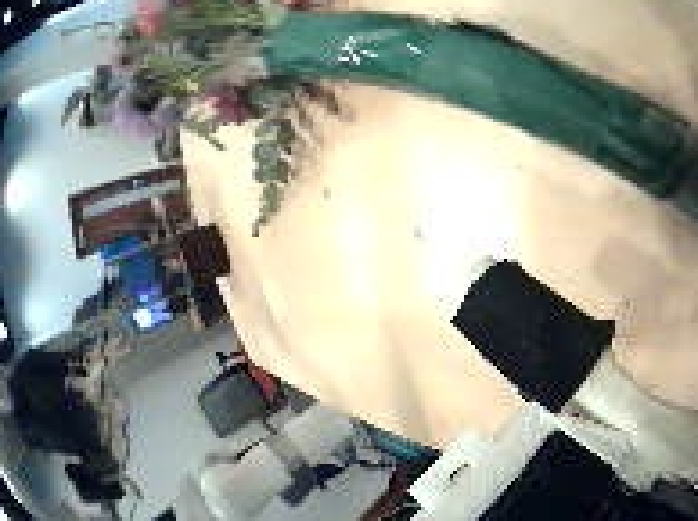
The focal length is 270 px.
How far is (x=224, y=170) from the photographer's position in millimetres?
446

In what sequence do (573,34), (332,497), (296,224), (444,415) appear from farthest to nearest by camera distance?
(332,497) → (296,224) → (444,415) → (573,34)

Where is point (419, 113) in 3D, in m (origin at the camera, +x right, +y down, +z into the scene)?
(0.037, -0.088, 0.145)

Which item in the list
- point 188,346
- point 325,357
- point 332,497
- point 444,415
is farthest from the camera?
point 188,346

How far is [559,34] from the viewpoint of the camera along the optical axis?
0.238 feet

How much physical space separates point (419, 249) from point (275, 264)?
0.25 meters

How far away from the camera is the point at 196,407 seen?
2060 millimetres

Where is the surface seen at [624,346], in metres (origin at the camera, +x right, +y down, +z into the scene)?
(0.136, 0.047, 0.088)

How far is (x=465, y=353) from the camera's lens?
0.17 m

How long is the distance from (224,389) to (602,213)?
255.1cm

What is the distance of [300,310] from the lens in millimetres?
364

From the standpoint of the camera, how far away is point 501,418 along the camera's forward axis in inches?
6.53

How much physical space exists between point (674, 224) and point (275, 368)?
0.68 meters

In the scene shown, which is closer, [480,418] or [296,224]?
[480,418]

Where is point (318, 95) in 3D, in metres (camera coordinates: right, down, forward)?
(-0.032, -0.136, 0.210)

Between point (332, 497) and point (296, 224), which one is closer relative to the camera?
point (296, 224)

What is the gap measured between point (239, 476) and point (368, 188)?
508 millimetres

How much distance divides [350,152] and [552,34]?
0.499 feet

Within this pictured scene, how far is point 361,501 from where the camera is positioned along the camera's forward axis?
4.384 feet

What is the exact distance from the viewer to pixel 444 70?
0.09 meters

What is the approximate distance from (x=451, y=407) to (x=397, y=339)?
77mm

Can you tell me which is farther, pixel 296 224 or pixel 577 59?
pixel 296 224

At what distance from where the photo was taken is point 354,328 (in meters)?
0.27
